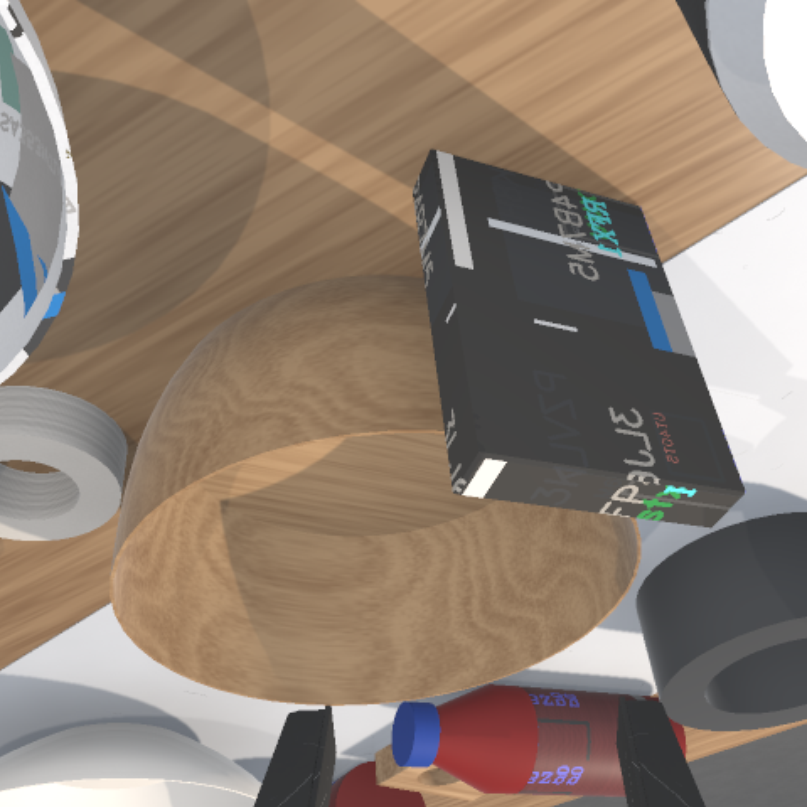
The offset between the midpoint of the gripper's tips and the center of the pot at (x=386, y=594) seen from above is 123 millimetres.
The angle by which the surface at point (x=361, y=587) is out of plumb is 12 deg.
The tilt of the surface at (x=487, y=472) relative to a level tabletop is 0 deg.
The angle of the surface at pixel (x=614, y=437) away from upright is 0 deg.
